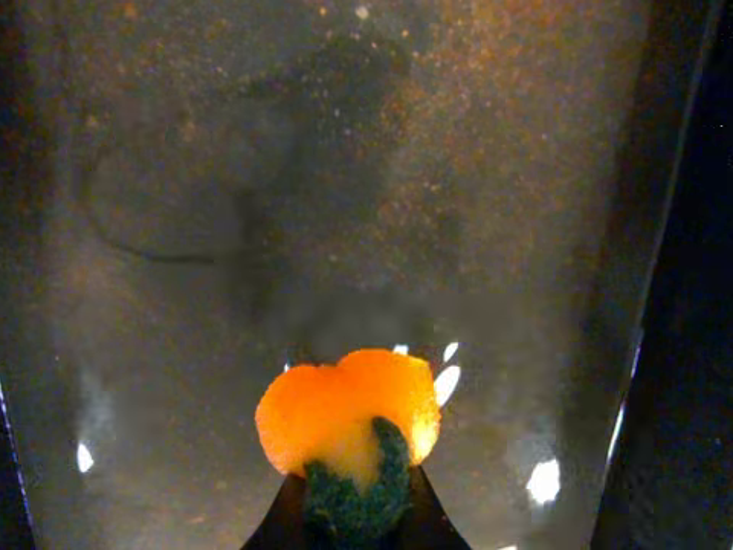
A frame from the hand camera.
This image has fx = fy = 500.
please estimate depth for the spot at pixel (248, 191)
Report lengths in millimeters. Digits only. 119
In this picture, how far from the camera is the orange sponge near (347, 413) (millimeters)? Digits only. 86
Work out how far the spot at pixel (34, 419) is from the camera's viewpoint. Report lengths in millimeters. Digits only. 137
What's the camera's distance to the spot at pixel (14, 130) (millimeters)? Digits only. 112
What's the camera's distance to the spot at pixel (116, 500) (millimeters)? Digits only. 147
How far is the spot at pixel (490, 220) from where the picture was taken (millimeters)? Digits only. 124
